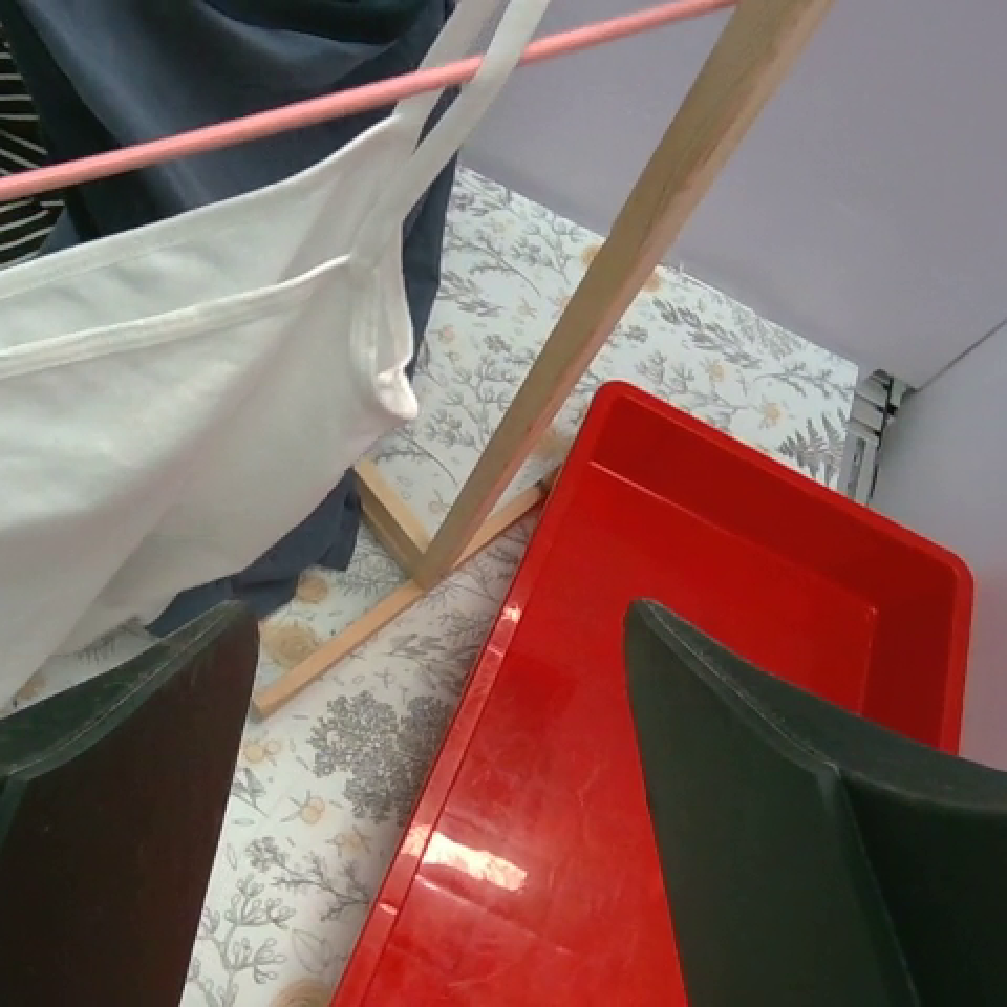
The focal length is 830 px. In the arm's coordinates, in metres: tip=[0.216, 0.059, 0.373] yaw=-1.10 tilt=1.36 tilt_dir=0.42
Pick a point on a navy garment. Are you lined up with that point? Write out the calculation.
Navy garment: pixel (120, 72)
Going straight down, the gripper lands at: (296, 834)
Offset right in the image: about -0.093 m
Offset up in the image: about 0.191 m
Image right, in the arm's axes = (cos(yaw), sin(yaw)) = (cos(-1.10), sin(-1.10)) = (0.454, -0.891)
Image up, in the arm's axes = (-sin(yaw), cos(yaw)) = (0.891, 0.454)
Move = offset right * image right + offset up * image up = -0.093 * (0.454, -0.891) + 0.191 * (0.891, 0.454) = (0.128, 0.170) m
New position = tip + move = (0.216, 0.059) + (0.128, 0.170) = (0.344, 0.229) m
Length of the move = sqrt(0.128^2 + 0.170^2) = 0.213 m
Lined up (within 0.02 m)? 0.213 >= 0.02, so no
